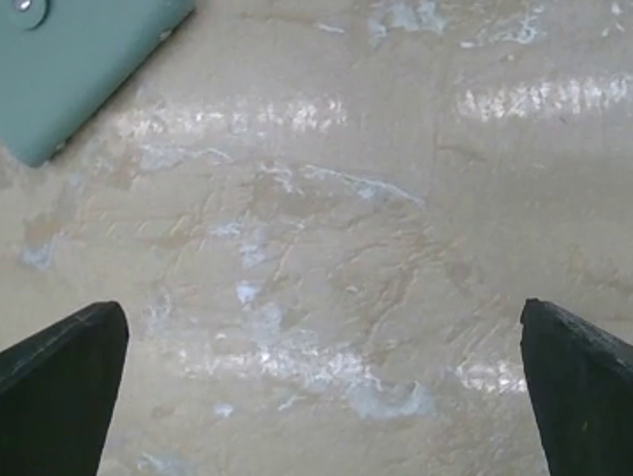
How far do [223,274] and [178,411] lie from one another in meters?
0.068

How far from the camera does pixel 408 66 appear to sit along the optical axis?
25.7cm

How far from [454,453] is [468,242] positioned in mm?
82

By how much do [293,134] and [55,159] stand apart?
119 mm

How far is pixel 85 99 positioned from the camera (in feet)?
0.958

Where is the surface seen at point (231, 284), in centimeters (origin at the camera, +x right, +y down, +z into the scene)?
(-3.6, 2.0, 29.3)

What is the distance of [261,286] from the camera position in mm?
288

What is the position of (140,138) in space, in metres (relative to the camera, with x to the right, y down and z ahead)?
(-0.076, -0.043, 0.302)

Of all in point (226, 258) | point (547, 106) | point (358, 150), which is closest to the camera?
point (547, 106)

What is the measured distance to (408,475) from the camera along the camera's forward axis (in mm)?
275

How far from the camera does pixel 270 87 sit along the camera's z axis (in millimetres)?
277

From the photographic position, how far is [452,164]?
255 mm

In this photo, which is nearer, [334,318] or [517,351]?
[517,351]

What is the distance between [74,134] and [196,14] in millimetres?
80

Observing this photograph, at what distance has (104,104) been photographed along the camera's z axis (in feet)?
1.004

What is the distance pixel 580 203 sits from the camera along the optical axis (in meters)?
0.241

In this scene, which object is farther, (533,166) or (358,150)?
(358,150)

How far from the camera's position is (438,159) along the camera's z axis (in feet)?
0.843

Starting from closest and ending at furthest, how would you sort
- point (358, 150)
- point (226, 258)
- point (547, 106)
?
point (547, 106) < point (358, 150) < point (226, 258)

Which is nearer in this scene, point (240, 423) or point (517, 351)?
point (517, 351)

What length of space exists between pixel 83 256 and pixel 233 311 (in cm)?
7.9

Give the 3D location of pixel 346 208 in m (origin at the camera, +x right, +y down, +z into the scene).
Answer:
(0.012, -0.011, 0.272)

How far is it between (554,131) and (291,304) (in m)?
0.121
